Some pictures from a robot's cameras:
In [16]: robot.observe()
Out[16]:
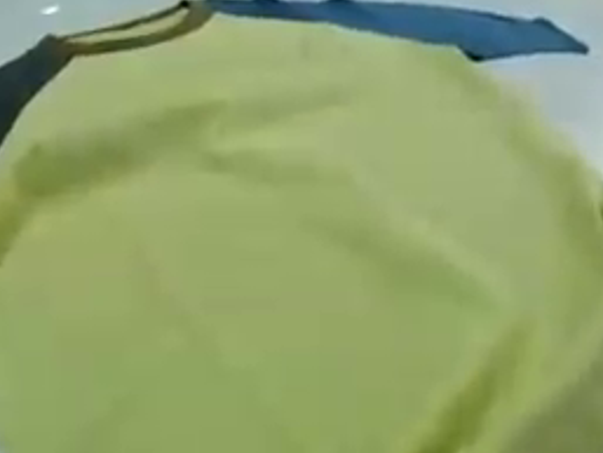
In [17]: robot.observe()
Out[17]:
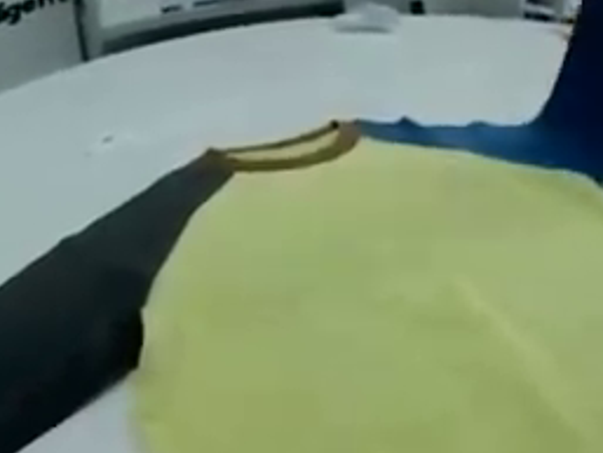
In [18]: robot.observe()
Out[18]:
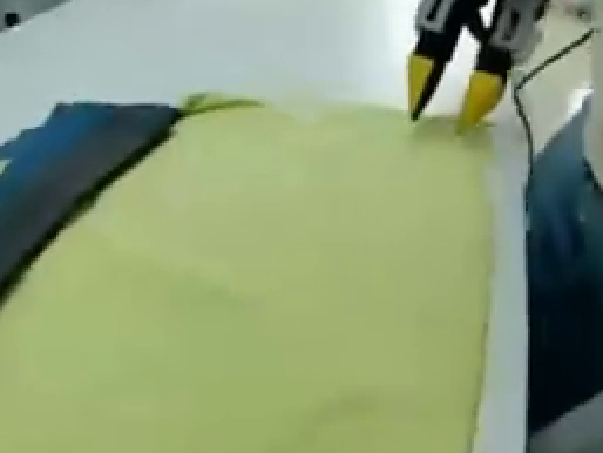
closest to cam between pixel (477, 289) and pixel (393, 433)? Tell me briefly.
Between pixel (477, 289) and pixel (393, 433), the one more in the foreground is pixel (393, 433).
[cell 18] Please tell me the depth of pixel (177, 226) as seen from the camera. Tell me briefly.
Pixel (177, 226) appears at a camera distance of 27.7 centimeters.
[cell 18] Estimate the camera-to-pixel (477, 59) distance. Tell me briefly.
Measured from the camera, pixel (477, 59) is 32.0 centimeters away.
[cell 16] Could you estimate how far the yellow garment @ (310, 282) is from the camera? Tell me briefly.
The estimated depth of the yellow garment @ (310, 282) from the camera is 17.4 centimeters.
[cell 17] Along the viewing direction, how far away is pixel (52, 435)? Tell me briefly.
The distance between the lens and pixel (52, 435) is 18.5 centimeters.
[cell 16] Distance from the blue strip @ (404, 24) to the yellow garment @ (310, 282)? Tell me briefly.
Going straight from the yellow garment @ (310, 282) to the blue strip @ (404, 24) covers 32.4 centimeters.
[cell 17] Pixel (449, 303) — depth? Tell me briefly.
Along the camera's viewing axis, pixel (449, 303) is 24.1 centimeters out.
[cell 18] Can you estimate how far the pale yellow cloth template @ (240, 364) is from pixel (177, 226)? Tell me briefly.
The real-world distance between pixel (177, 226) and the pale yellow cloth template @ (240, 364) is approximately 10.8 centimeters.
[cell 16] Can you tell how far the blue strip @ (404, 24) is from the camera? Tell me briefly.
Looking through the camera, the blue strip @ (404, 24) is about 41.3 centimeters away.
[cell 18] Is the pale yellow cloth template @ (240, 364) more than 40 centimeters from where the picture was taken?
No.
